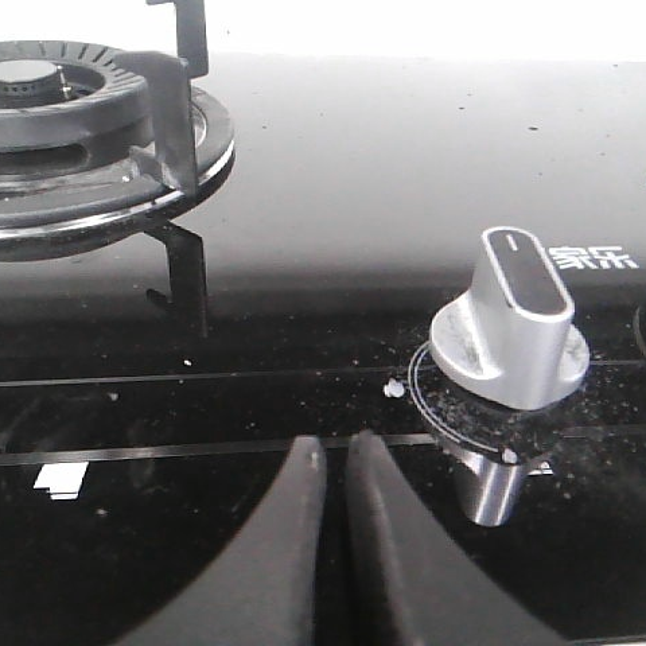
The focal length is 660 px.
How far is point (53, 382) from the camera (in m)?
0.194
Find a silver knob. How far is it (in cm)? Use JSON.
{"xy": [506, 342], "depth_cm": 16.4}
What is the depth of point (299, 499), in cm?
8.9
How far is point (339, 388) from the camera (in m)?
0.194
